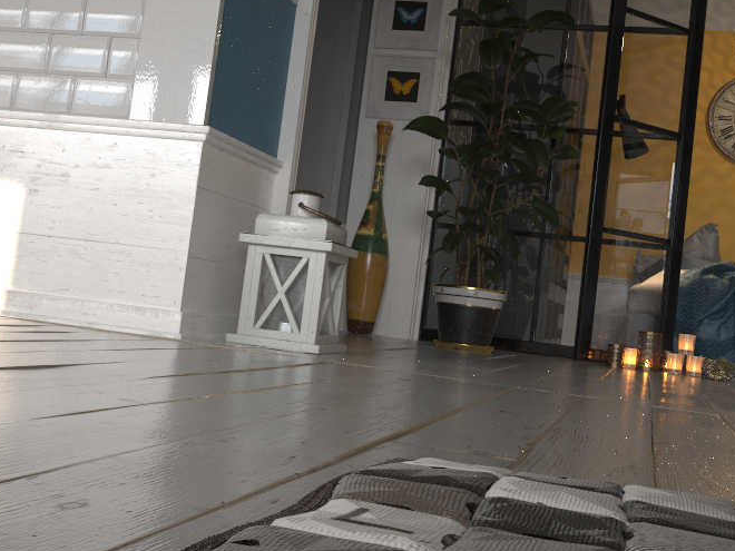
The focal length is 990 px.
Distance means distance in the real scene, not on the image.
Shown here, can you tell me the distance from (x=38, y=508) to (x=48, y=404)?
512 mm

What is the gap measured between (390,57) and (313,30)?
2.03m

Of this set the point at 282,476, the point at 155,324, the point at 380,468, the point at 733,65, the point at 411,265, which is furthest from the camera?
the point at 733,65

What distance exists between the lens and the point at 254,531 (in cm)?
55

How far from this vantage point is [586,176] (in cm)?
521

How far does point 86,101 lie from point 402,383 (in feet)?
4.44

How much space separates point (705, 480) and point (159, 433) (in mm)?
634

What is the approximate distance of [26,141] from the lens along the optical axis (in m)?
2.92

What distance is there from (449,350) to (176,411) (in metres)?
3.21

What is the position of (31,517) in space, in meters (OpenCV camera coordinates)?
(-0.22, 0.16, 0.65)

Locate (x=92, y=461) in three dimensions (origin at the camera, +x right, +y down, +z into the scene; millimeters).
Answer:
(-232, 157, 849)

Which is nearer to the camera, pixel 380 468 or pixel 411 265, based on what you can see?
pixel 380 468

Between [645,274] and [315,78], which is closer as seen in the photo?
[645,274]

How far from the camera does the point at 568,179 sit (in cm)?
524

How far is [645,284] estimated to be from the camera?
16.2ft

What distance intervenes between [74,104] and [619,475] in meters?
2.19

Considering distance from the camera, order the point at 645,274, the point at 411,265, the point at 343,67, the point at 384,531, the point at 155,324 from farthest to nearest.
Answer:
the point at 343,67, the point at 411,265, the point at 645,274, the point at 155,324, the point at 384,531

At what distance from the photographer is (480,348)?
457 centimetres

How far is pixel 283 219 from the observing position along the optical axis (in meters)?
2.91

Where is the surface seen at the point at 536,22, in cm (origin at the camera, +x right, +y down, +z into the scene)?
(81, -121, 464)

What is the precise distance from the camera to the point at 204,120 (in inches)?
108

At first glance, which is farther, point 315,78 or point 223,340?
point 315,78

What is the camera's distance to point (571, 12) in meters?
5.29
